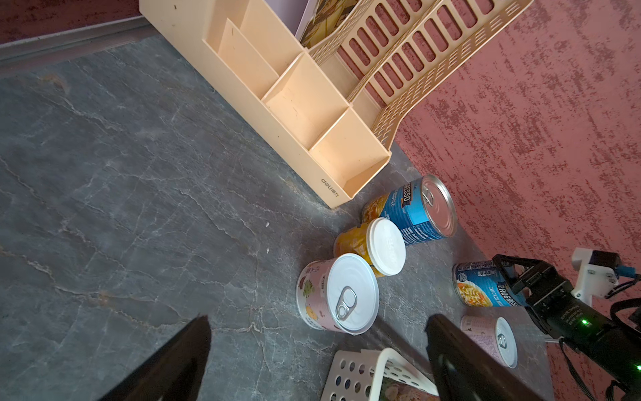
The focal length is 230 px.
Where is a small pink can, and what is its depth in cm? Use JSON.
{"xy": [337, 286], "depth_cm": 23.1}
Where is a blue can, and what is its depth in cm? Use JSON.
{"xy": [419, 206], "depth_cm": 29.1}
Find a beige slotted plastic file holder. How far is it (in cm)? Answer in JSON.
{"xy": [294, 91], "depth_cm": 30.4}
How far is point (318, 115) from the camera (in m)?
0.31
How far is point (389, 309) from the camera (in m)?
0.35
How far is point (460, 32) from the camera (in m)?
0.39
